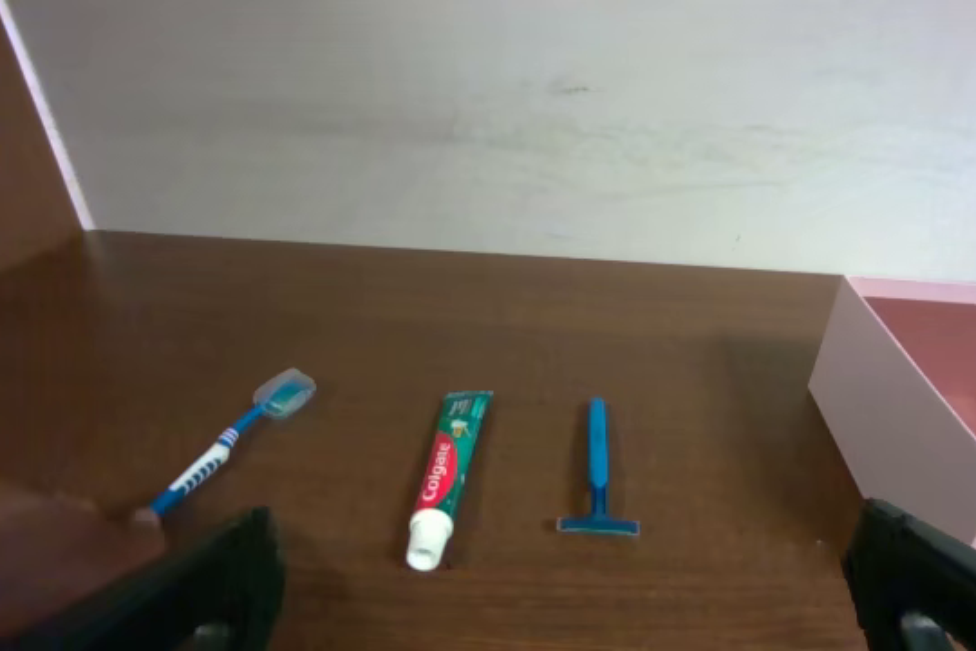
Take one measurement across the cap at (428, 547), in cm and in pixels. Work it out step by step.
True size: about 2.9 cm
Edges: (426, 571), (433, 508)
Size in the image = sqrt((433 - 426)^2 + (571 - 508)^2) = 63 px
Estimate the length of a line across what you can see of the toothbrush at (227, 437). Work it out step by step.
True size: about 10.4 cm
Edges: (171, 482), (306, 376)
Size in the image = sqrt((306 - 171)^2 + (482 - 376)^2) = 172 px
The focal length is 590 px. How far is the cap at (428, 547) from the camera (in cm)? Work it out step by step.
Depth = focal length * true size / size in the image = 590 * 2.9 / 63 = 27.2 cm
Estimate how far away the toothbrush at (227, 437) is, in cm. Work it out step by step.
Depth = focal length * true size / size in the image = 590 * 10.4 / 172 = 35.7 cm
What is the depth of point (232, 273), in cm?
55.6
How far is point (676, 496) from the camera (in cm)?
33.8
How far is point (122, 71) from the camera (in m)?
0.551
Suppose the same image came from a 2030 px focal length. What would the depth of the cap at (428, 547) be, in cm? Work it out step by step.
Depth = focal length * true size / size in the image = 2030 * 2.9 / 63 = 93.4 cm
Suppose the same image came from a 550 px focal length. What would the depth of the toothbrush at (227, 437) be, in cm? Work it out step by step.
Depth = focal length * true size / size in the image = 550 * 10.4 / 172 = 33.3 cm
